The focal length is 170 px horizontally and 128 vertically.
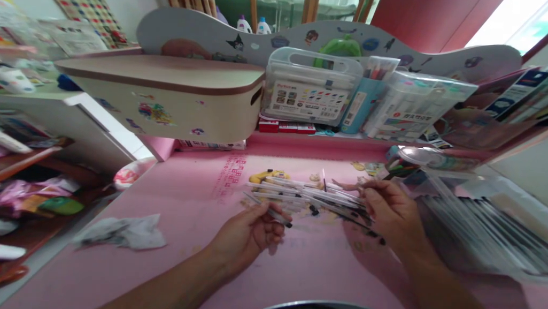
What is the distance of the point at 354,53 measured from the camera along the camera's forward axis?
10.20 inches

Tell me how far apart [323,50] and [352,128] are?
20.7 cm

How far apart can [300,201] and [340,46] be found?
40.3 cm

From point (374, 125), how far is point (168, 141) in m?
0.49

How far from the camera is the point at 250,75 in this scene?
24.0 cm

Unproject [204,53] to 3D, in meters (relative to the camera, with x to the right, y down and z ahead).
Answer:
(-0.134, -0.259, 0.312)

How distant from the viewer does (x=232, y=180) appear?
1.370 ft

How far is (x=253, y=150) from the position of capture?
50.4 centimetres

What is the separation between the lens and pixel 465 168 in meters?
0.34

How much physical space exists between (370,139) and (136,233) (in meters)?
0.47

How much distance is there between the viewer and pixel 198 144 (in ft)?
1.67

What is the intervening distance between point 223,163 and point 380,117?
39.5 cm

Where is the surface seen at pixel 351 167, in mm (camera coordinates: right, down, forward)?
(217, 49, 451)

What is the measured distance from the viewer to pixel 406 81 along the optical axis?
0.22 meters

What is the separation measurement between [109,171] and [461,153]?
1.79 metres

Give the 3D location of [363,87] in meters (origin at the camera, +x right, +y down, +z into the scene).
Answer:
(0.158, -0.157, 0.261)

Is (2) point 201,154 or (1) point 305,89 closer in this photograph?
(1) point 305,89

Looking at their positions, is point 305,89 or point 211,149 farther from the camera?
point 211,149

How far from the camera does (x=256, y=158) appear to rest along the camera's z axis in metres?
0.48

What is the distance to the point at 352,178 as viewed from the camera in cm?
42.2
